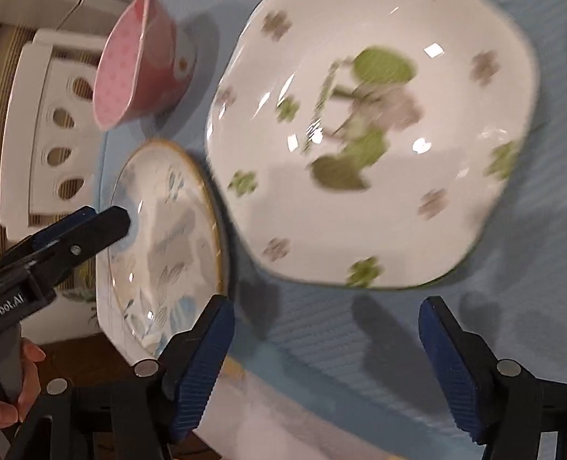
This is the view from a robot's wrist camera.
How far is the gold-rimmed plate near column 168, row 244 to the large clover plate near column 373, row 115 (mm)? About 197 millimeters apart.
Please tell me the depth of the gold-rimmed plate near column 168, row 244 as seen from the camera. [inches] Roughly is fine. About 11 inches from the camera.
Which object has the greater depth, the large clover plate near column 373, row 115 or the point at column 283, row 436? The point at column 283, row 436 sits farther back.
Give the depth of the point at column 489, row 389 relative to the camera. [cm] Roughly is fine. It's about 6 centimeters away.
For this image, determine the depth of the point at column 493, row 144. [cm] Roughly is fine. Estimated at 11 centimeters.
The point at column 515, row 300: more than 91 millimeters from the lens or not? yes
